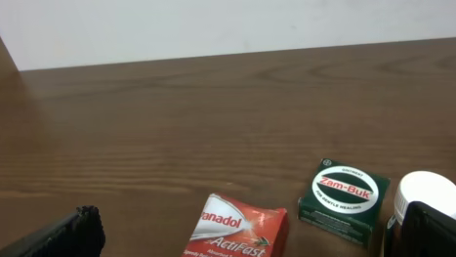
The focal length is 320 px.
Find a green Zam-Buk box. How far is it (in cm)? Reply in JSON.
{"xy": [341, 201], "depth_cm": 26.7}
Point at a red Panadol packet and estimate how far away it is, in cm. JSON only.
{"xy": [234, 248], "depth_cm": 22.9}
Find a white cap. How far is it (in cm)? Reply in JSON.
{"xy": [425, 187], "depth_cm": 16.7}
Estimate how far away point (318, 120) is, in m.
0.408
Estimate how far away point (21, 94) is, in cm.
58.7
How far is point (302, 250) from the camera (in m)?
0.260
